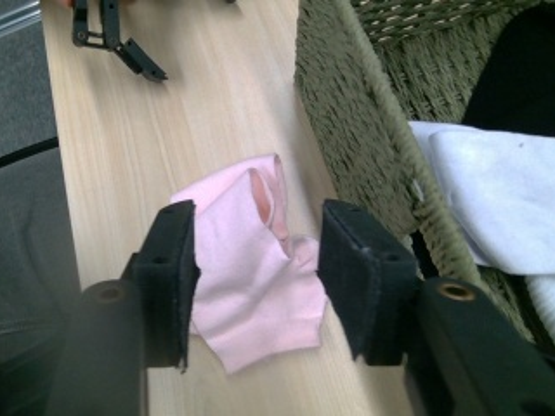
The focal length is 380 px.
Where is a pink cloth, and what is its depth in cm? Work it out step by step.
Pixel: (259, 293)
Opposite edges: (235, 166), (267, 355)
Span in the image = √((267 − 235)² + (355 − 166)²) = 192 px
Real span ≈ 12.5 cm
Distance = focal length × real span / span in the image = 380 × 12.5 / 192 = 24.7 cm
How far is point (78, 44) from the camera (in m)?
0.270
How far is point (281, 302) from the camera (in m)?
0.242
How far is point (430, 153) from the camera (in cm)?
21.5
